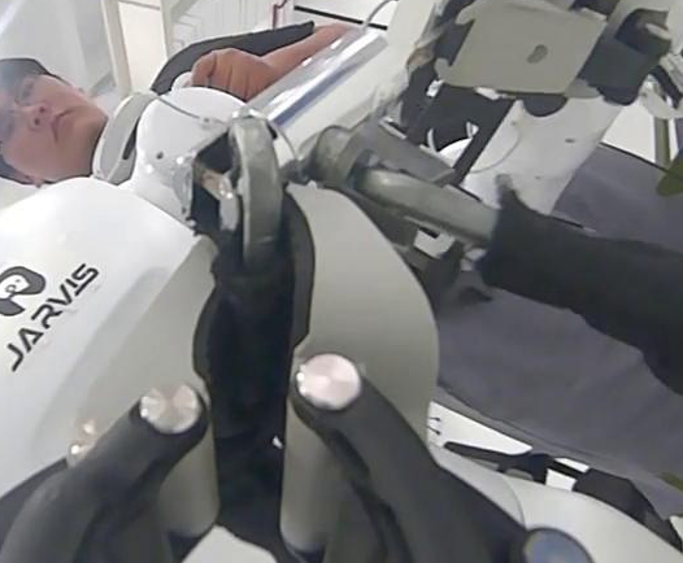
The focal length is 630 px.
If I'm looking through this camera, how far away is the surface at x=571, y=30? -> 158 millimetres
how far is it the surface at x=372, y=97 to the surface at x=46, y=527 -> 102 millimetres
So how far away from us is the surface at x=235, y=398 in this picture? -> 114 millimetres
How far off is the surface at x=182, y=296 from whoever took this picture? -> 107 millimetres
